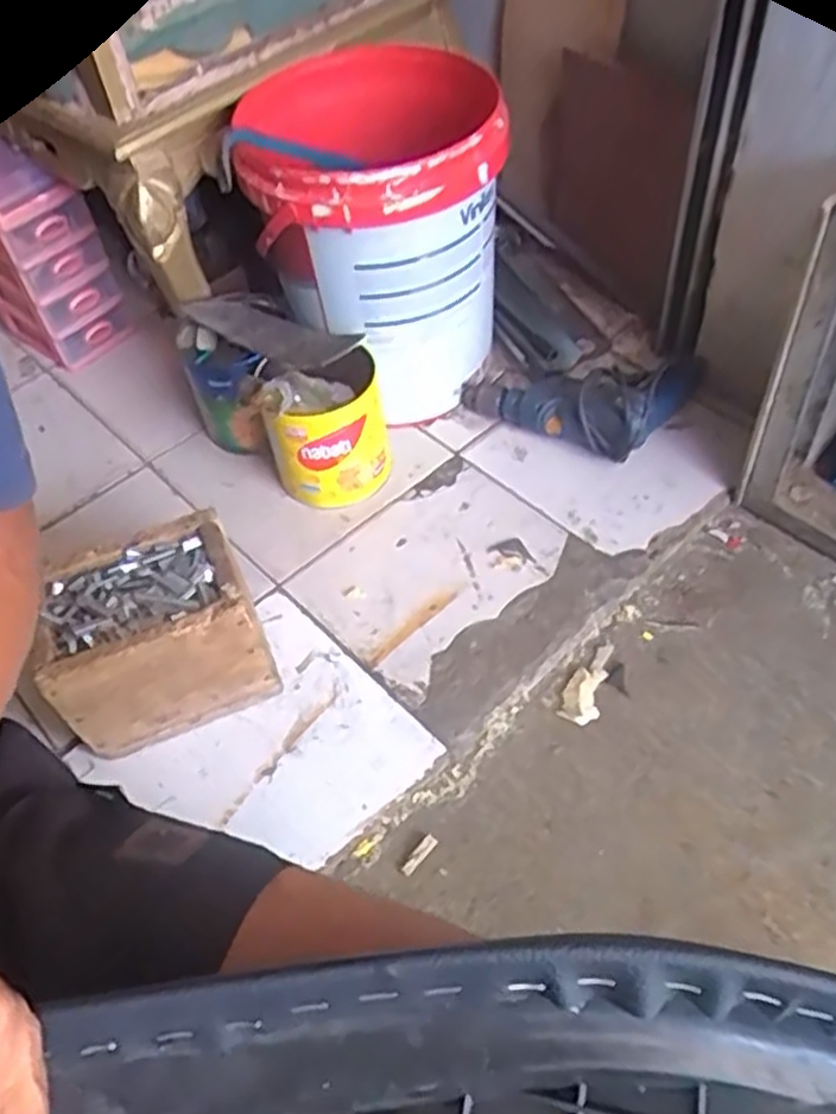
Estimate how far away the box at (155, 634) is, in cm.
85.6
